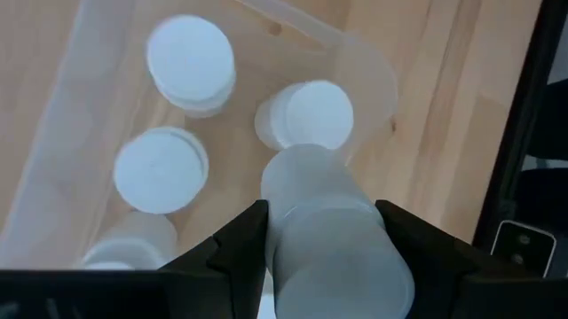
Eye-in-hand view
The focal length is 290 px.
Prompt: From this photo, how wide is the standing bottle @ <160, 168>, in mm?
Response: Around 39 mm across.

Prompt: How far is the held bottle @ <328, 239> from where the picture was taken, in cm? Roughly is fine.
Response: 7 cm from the camera.

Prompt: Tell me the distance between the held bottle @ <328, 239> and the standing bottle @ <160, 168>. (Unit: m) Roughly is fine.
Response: ~0.08 m

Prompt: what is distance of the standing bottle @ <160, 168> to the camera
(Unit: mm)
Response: About 120 mm from the camera.

